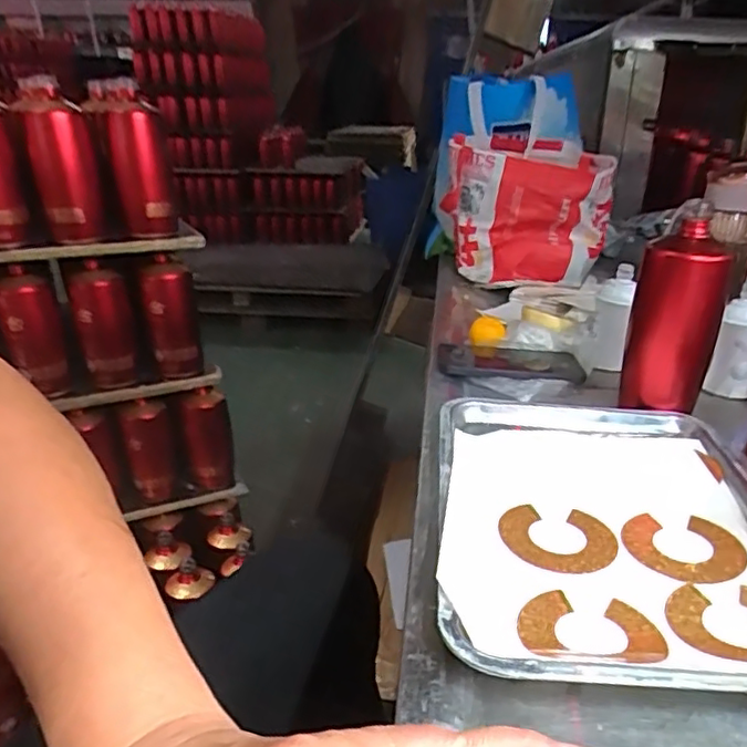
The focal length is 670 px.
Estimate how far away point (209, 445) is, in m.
1.134
